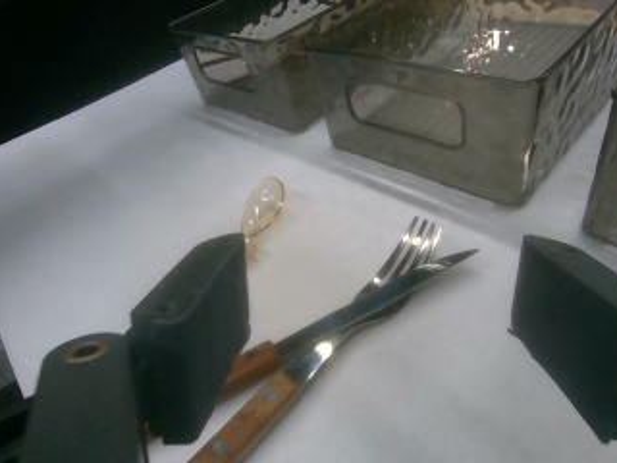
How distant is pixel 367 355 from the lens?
7.45 inches

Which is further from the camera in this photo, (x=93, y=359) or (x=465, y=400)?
(x=465, y=400)

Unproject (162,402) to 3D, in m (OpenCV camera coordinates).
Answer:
(-0.023, 0.028, 0.070)

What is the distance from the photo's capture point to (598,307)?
0.068 metres

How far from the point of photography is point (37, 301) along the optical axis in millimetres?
275

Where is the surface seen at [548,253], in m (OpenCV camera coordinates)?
(0.050, 0.005, 0.083)

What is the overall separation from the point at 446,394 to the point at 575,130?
0.183 m

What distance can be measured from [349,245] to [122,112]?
34.3cm

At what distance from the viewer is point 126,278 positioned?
270mm

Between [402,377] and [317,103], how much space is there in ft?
0.776

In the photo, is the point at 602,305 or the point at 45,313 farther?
the point at 45,313

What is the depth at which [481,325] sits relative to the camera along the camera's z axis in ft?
0.607

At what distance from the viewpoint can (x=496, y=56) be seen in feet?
1.165

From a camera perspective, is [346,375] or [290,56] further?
[290,56]

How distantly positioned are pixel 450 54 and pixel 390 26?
0.083 metres

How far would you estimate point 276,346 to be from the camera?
0.196 m

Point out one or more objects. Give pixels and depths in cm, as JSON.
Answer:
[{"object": "small spoon", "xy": [263, 205], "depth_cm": 28.8}, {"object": "knife", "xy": [369, 298], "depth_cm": 20.1}]

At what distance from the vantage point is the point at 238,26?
1.424 feet
